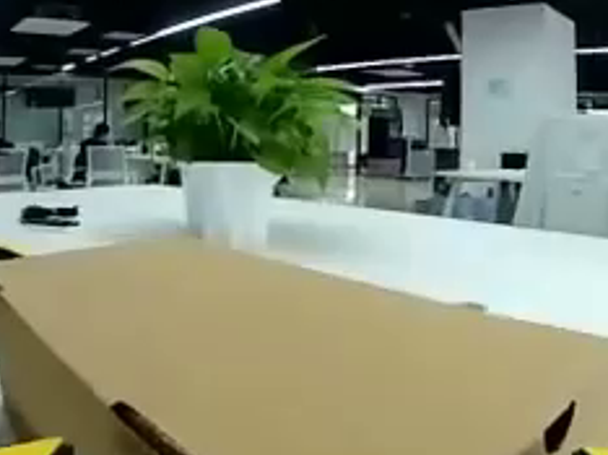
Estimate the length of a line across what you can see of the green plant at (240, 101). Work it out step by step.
Actual size ≈ 35.4 cm
Edge pixels: (128, 90), (340, 112)
Apparent size = √((340 - 128)² + (112 - 90)²) = 213 px
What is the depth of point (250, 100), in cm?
81.2
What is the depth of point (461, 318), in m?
0.213
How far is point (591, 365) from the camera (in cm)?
15.7
